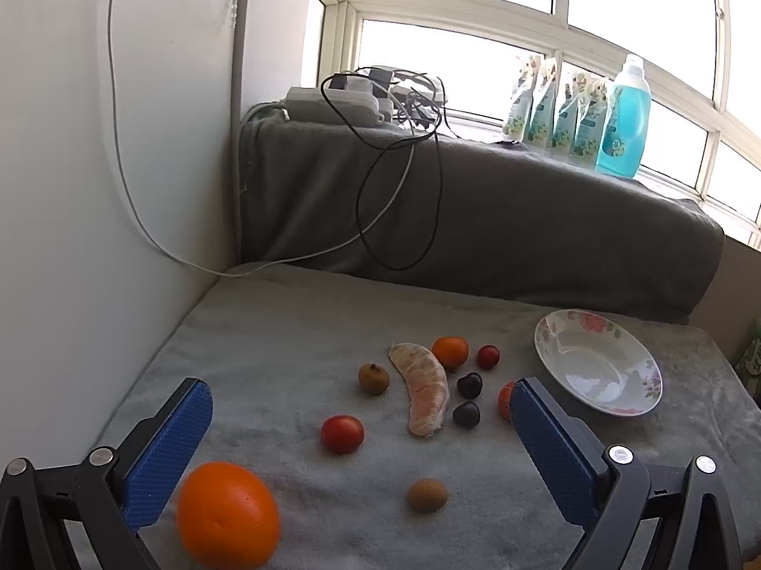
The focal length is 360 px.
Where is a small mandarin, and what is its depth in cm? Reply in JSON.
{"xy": [450, 351], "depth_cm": 33.8}
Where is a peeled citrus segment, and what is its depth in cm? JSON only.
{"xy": [423, 388], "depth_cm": 31.0}
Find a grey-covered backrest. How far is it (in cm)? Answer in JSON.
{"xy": [484, 218], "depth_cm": 44.2}
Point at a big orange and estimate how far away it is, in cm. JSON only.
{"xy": [228, 516], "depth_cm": 15.0}
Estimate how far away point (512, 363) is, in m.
0.360
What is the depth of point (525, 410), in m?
0.092
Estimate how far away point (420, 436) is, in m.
0.276
